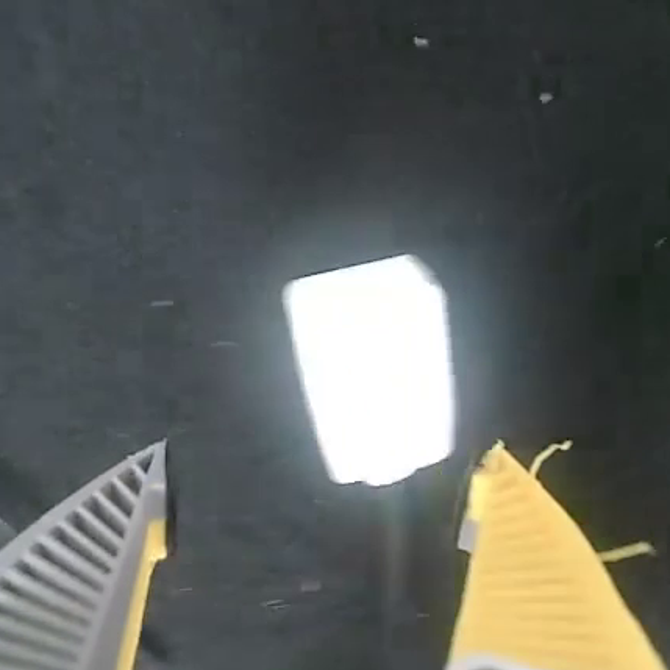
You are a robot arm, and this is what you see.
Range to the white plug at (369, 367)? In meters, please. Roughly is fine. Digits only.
0.17
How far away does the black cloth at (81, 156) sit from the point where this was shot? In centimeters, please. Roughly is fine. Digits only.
14
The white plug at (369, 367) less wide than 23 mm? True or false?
false
